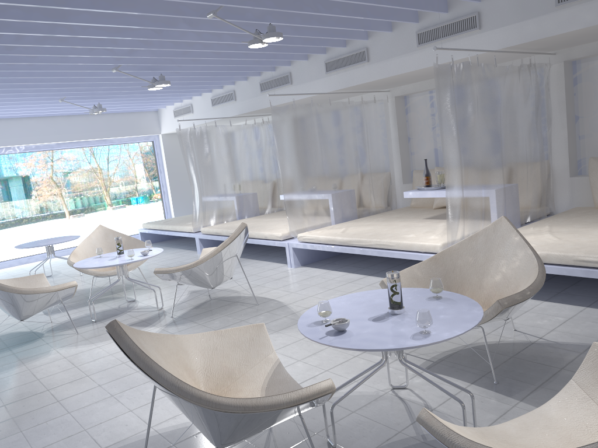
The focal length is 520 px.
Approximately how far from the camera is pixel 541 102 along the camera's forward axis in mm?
5001

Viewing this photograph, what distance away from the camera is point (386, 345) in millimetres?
1982

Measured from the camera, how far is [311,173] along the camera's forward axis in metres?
6.15

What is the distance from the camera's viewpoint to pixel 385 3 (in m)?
4.44

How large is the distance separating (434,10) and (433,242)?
221 centimetres

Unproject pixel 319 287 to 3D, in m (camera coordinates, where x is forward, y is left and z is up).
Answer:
(4.98, -0.19, -0.61)

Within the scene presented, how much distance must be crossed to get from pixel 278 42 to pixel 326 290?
2664 millimetres

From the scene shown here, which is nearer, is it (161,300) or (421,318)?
(421,318)

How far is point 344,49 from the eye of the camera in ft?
20.1

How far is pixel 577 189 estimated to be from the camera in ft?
17.5

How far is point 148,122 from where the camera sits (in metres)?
10.1

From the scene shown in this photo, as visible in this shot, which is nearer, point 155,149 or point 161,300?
point 161,300

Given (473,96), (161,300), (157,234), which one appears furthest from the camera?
(157,234)

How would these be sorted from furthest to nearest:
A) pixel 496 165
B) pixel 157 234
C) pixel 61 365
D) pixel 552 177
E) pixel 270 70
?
pixel 157 234 → pixel 270 70 → pixel 552 177 → pixel 496 165 → pixel 61 365

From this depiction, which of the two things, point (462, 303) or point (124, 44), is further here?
point (124, 44)

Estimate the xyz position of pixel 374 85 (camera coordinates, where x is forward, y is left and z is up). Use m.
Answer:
(6.35, -0.92, 1.70)

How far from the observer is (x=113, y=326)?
197cm

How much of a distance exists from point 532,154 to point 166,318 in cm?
380

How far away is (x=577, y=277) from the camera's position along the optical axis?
14.1 ft

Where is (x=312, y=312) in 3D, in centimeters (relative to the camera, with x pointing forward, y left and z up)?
(250, -6, -43)

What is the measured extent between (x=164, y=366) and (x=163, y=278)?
96.8 inches

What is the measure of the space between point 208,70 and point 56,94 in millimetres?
2211

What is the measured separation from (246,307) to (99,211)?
306 inches
